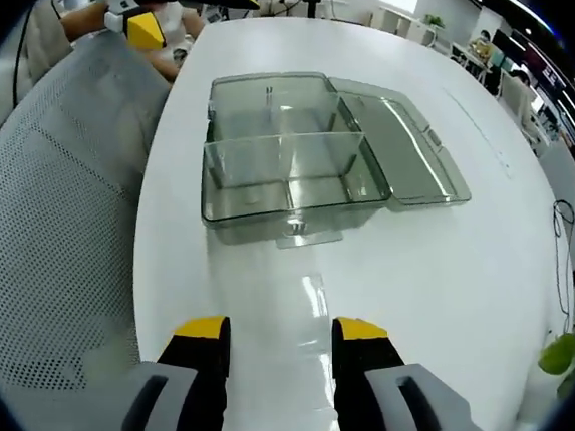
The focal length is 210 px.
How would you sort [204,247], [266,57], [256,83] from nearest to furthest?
[204,247] → [256,83] → [266,57]

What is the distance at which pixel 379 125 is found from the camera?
18.4 cm

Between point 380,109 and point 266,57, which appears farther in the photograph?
point 266,57

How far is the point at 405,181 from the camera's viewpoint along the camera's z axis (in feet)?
0.505

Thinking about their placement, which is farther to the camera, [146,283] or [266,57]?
[266,57]

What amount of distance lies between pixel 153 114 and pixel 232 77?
0.143 meters

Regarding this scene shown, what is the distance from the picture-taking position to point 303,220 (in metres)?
0.123

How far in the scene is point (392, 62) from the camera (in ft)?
1.146

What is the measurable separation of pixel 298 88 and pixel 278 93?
2.2 centimetres

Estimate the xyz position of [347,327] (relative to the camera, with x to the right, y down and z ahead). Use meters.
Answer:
(0.029, 0.053, 0.088)

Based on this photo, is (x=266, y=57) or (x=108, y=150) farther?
(x=266, y=57)

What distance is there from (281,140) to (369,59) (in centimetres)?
38.7

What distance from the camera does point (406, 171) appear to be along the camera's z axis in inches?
6.32

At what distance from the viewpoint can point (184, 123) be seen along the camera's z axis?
8.21 inches

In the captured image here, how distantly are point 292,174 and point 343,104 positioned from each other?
0.081 metres

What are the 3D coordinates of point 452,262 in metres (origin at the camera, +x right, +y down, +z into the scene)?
(0.157, 0.042, 0.154)

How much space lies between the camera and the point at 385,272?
14.8cm

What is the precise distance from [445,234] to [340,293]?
12.6 cm

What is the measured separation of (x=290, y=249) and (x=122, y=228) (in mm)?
168

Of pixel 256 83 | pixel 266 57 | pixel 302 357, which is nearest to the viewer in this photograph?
pixel 302 357

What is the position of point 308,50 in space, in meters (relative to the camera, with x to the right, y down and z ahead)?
(0.043, -0.323, 0.322)

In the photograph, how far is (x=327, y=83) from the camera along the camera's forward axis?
18.9cm

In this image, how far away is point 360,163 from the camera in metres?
0.155
